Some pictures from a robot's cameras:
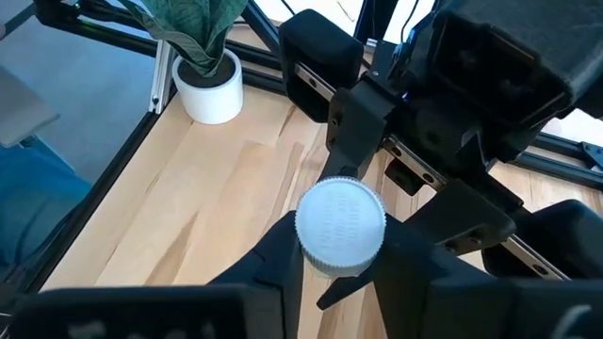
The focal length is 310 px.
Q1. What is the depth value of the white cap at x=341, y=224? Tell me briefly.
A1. Roughly 3.4 inches.

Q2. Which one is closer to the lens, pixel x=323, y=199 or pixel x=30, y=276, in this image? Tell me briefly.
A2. Pixel x=323, y=199 is the nearer one.

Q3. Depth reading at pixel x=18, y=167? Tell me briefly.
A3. The camera is 23.1 inches from pixel x=18, y=167.

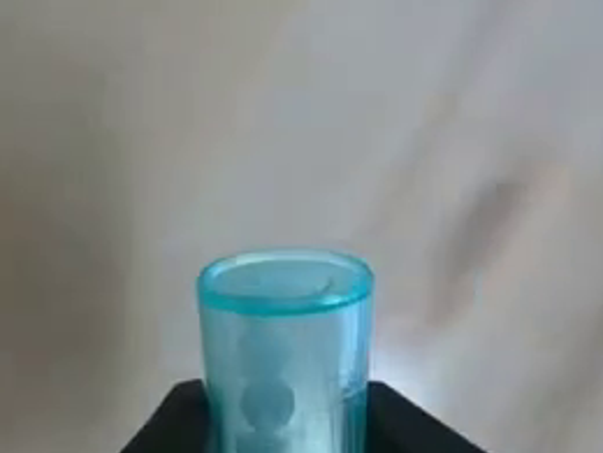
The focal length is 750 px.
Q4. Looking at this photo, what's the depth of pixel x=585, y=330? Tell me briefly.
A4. About 7.5 inches from the camera.

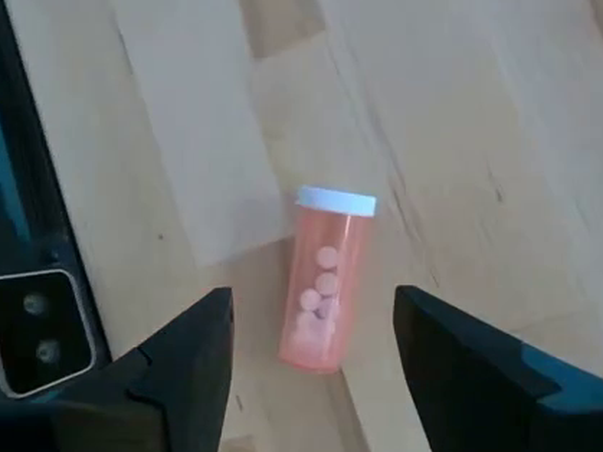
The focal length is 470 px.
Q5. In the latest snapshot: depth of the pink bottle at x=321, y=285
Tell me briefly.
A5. It's 7.0 inches away.

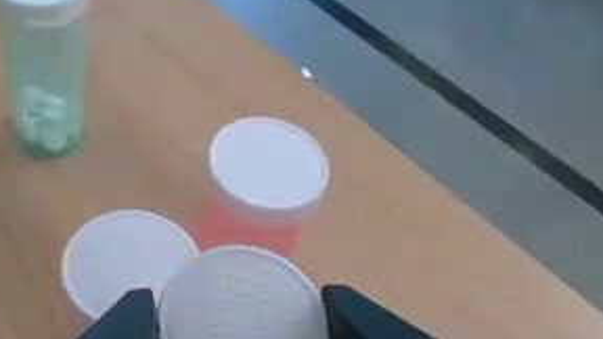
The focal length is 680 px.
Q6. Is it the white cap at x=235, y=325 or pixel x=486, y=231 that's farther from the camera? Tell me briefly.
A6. The more distant is pixel x=486, y=231.

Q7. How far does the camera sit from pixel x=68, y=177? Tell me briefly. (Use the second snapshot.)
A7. Approximately 3.8 inches.

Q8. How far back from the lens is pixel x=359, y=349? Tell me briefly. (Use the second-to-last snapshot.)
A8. It's 6.9 inches away.

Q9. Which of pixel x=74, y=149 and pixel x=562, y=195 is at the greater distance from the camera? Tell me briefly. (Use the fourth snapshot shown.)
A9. Pixel x=562, y=195 is the more distant one.

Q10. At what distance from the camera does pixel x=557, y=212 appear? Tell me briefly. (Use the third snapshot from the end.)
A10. About 6.6 inches.

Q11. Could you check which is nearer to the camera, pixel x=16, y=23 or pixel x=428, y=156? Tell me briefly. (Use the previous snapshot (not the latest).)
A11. Pixel x=428, y=156.

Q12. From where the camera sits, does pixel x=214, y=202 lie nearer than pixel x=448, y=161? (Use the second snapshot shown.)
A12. yes

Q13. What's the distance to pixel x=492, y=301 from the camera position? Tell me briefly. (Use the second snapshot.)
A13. 6.4 inches from the camera.

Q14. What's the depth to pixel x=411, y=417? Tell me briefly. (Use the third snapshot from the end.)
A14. Estimated at 3.7 inches.

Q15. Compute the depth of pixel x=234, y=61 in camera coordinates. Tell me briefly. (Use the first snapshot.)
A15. It's about 17.6 inches away.

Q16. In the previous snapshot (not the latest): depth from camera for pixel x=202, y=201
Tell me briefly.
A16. Roughly 7.4 inches from the viewpoint.

